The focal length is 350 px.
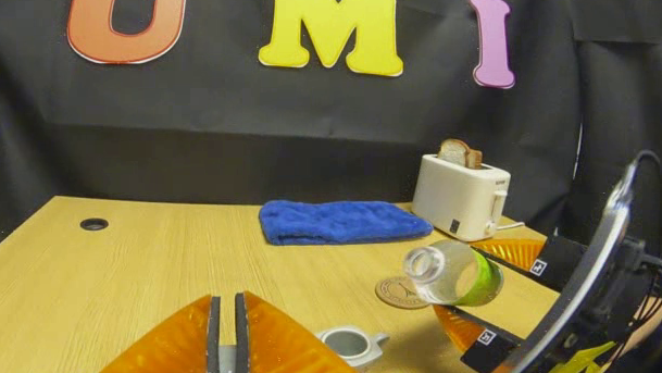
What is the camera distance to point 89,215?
0.539 meters

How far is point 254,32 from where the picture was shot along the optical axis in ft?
2.169

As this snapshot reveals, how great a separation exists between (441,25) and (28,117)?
3.359ft

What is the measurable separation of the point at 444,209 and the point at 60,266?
70.5 centimetres

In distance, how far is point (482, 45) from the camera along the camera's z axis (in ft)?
2.640

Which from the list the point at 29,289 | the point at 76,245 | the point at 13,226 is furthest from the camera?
the point at 13,226

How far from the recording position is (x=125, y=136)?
612 millimetres

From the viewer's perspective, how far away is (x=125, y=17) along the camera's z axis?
0.557m

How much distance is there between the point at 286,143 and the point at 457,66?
496 mm

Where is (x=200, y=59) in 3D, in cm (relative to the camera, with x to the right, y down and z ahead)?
(-25.8, -30.0, 63.5)

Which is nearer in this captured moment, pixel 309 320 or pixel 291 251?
pixel 309 320

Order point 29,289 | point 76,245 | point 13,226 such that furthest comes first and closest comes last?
point 13,226 > point 76,245 > point 29,289

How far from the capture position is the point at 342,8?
0.701 metres

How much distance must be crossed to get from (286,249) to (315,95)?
0.378 metres

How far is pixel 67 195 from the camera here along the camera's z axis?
609mm

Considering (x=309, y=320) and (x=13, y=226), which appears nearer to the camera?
(x=309, y=320)

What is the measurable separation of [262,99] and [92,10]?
1.469ft

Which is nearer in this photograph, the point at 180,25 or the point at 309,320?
the point at 309,320

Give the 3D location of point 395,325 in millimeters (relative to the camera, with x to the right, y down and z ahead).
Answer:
(92, 195, 405)

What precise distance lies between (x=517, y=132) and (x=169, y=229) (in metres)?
0.942

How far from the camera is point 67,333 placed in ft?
0.841

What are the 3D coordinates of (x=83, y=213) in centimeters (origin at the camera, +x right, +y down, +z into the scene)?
(-46.7, 7.1, 54.3)

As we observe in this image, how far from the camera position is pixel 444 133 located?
2.760ft
